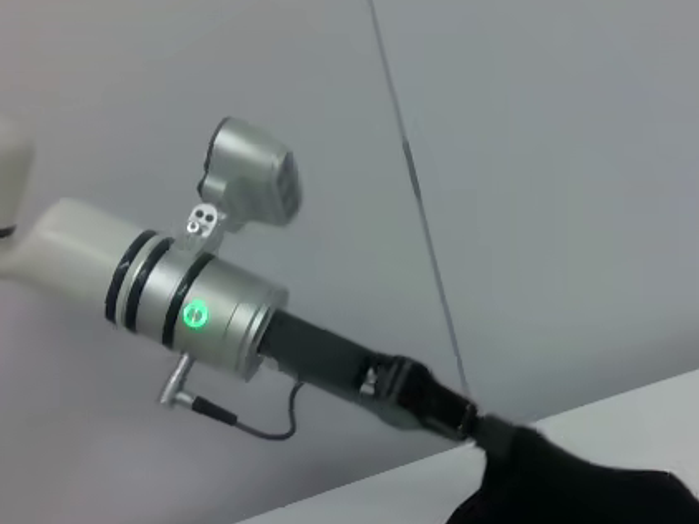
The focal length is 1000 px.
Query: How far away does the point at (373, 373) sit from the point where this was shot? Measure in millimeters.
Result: Estimated at 531 mm.
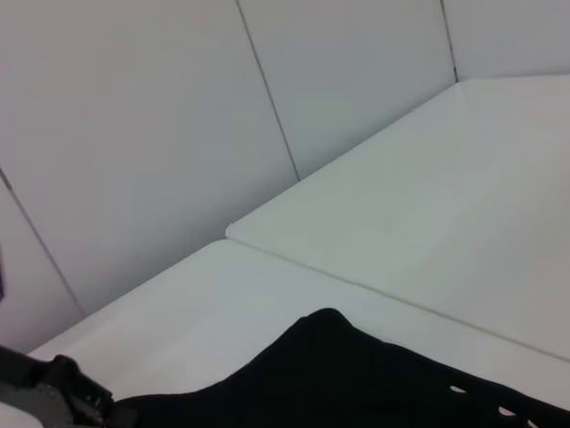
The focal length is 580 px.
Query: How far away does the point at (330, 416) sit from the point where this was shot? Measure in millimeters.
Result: Estimated at 448 mm.
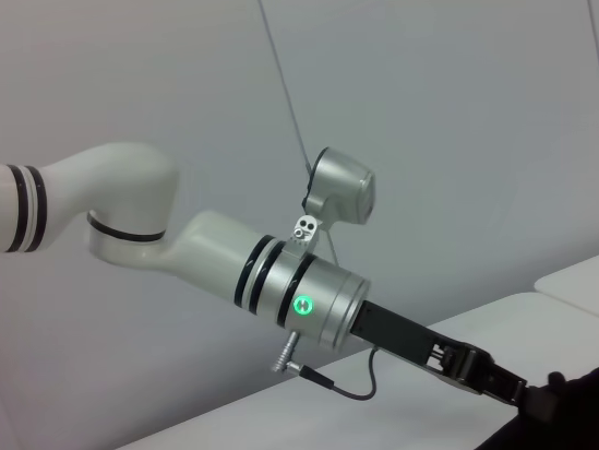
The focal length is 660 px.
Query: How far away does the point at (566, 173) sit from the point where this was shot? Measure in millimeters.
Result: Estimated at 853 mm.
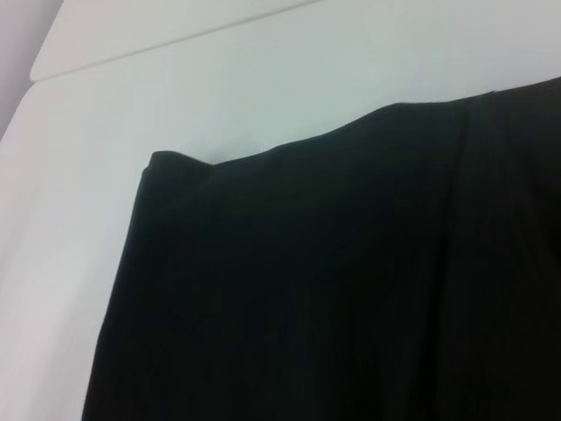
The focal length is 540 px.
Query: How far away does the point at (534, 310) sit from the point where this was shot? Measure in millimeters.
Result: Estimated at 209 mm.
